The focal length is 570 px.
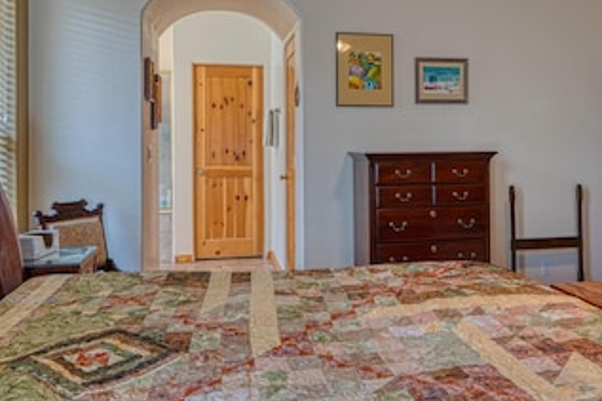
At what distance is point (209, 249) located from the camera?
6.18m

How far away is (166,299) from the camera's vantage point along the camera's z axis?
182 centimetres

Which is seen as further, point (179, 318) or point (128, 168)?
point (128, 168)

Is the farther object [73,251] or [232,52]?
[232,52]

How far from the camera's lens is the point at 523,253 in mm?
3885

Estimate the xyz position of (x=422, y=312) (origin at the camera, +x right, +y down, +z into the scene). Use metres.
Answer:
(0.34, 0.30, 1.58)

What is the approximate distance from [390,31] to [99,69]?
179cm

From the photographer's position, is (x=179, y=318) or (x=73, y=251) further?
(x=73, y=251)

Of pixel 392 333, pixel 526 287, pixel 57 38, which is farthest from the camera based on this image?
pixel 57 38

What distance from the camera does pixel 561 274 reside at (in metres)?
3.94

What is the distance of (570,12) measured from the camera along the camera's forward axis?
3.78 meters

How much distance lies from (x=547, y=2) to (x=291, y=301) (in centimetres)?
317

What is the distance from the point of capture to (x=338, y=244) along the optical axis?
3.72m

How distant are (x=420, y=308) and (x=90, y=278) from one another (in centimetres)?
115

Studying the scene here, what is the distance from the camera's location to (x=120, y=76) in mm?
3492

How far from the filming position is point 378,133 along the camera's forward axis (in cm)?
372

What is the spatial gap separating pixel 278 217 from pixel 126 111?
209 cm

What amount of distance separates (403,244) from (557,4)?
207 centimetres

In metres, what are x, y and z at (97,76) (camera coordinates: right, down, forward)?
(-1.17, -0.73, 3.48)

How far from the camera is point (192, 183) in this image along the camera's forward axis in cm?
611

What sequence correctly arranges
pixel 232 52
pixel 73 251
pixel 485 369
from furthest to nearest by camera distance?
pixel 232 52, pixel 73 251, pixel 485 369

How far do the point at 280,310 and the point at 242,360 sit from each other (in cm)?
36

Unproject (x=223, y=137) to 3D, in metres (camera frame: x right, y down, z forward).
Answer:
(-0.79, -0.68, 6.17)
